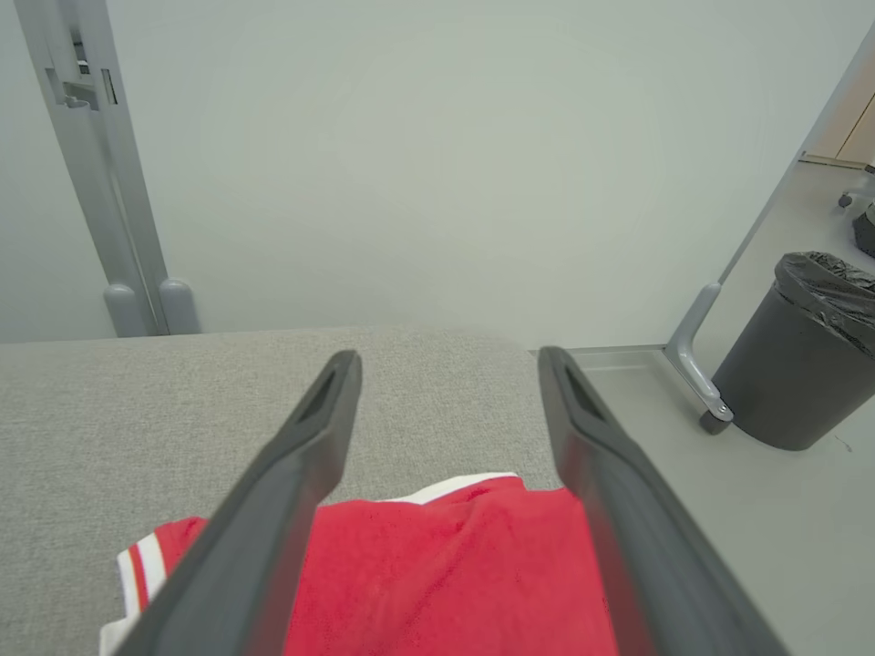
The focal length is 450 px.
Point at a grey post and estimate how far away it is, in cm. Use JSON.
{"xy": [92, 164], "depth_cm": 50.6}
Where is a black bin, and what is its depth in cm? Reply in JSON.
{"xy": [817, 374], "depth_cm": 81.2}
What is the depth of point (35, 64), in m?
0.433
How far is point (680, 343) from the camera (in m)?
0.976
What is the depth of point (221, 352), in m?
0.366
